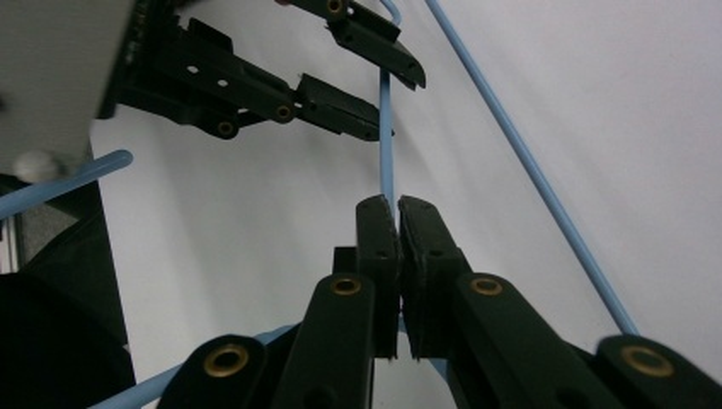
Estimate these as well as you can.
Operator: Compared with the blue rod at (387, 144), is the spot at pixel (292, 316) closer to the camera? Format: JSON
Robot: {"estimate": false}
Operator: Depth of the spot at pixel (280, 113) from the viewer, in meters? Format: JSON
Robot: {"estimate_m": 0.136}
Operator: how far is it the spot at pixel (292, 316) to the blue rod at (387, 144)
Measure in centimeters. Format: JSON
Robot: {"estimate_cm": 9.2}
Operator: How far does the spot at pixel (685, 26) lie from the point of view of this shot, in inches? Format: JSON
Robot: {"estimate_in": 6.7}
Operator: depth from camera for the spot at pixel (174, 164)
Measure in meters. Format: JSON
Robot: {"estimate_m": 0.211}
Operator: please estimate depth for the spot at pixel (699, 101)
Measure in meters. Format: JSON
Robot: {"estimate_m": 0.159}
